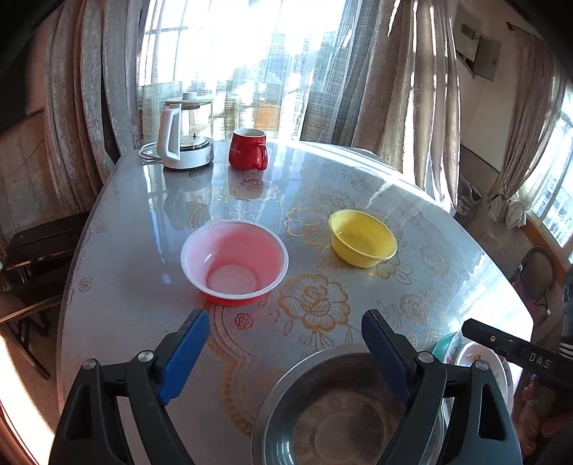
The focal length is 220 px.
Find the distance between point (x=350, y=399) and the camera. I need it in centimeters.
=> 18.4 cm.
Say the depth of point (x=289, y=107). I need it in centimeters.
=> 86.3 cm.
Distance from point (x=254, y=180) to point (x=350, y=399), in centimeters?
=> 43.7 cm.
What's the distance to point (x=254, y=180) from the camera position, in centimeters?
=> 46.2 cm.
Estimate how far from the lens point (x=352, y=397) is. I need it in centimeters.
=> 18.5 cm.
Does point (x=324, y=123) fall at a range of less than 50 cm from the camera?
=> No.
